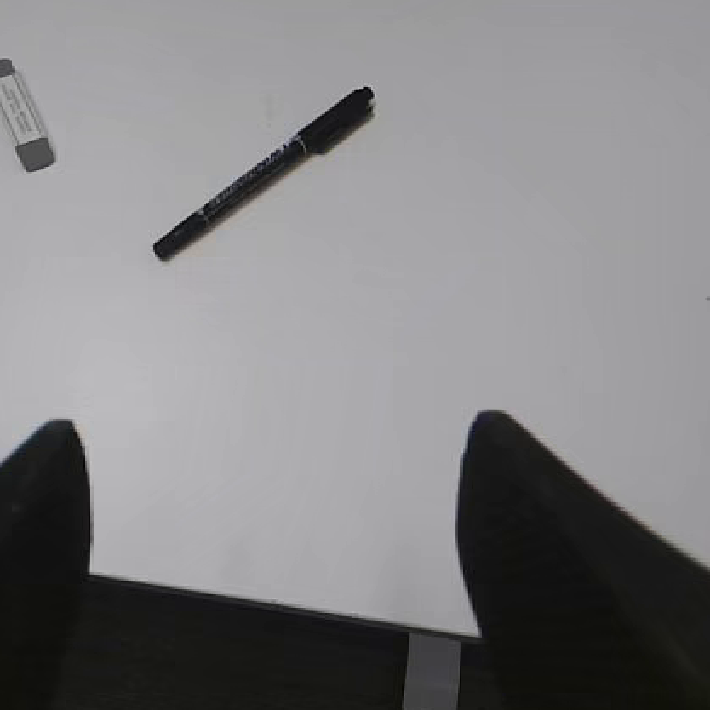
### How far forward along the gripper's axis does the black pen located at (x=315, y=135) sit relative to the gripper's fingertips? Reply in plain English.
To be level with the black pen located at (x=315, y=135), the gripper must still advance 30.1 centimetres.

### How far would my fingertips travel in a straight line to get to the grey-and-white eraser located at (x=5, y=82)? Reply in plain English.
The grey-and-white eraser located at (x=5, y=82) sits 35.2 centimetres from the gripper's fingertips.

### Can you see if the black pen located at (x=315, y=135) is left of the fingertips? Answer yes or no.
No.

